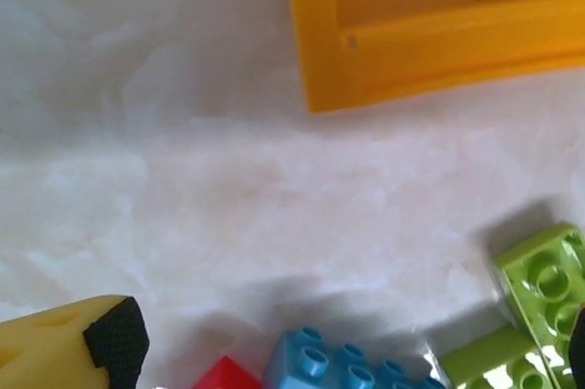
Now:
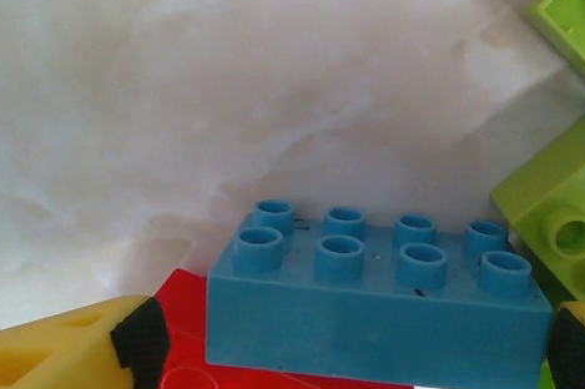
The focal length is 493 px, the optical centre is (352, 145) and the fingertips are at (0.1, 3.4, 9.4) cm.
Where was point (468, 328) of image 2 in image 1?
out of view
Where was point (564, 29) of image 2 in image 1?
[510, 281]
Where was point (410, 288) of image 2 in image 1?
out of view
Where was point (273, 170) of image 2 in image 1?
[314, 306]
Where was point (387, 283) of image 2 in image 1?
out of view
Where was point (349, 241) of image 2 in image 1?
[364, 372]
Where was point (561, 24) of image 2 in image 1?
[509, 277]
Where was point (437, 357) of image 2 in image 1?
out of view
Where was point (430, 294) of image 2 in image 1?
out of view
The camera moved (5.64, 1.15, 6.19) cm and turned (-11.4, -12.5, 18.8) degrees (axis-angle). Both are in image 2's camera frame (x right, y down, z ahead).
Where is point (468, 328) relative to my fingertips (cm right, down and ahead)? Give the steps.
Match in image 1: out of view, so can't triangulate
Depth: about 8.9 cm
Right of the camera = (x - centre x) * depth / focal length = (468 - 352) * 8.9 / 493 = 2.1 cm
Down from the camera = (y - centre y) * depth / focal length = (328 - 145) * 8.9 / 493 = 3.3 cm
From the fingertips = (right, down, depth) - fingertips = (2.1, 3.3, 8.9) - (0.1, 3.4, 9.4) = (2.0, -0.1, -0.5) cm
Between the fingers? maybe
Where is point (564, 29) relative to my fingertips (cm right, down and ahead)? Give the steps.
Match in image 1: (510, 281)
Lens distortion: small
With the camera's turn undone = (510, 281) rotated by (11.4, 12.5, -18.8) degrees = (656, 109)
Disparity in x = 656 - 564 = 92 px
Pixels from centre = 656 - 352 = 304 px
Depth = (focal length * move right - pixels from centre * move ahead) / disparity = (493 * 5.64 - 304 * 6.19) / 92 = (2780.52 - 1881.76) / 92 = 898.76 / 92 = 9.8 cm
Right of the camera = (x - centre x) * depth / focal length = (564 - 352) * 9.8 / 493 = 4.2 cm
Down from the camera = (y - centre y) * depth / focal length = (29 - 145) * 9.8 / 493 = -2.3 cm
From the fingertips = (right, down, depth) - fingertips = (4.2, -2.3, 9.8) - (0.1, 3.4, 9.4) = (4.1, -5.7, 0.4) cm
Between the fingers? no
